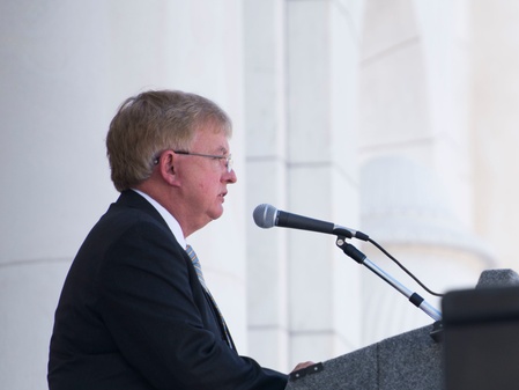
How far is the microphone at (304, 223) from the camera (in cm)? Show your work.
Edges: (253, 221), (367, 235)
Real size across the view ≈ 33.3 cm
Apparent size = √((367 − 253)² + (235 − 221)²) = 115 px
Focal length ≈ 4160 px
Depth = focal length × real size / apparent size = 4160 × 33.3 / 115 = 1204.6 cm
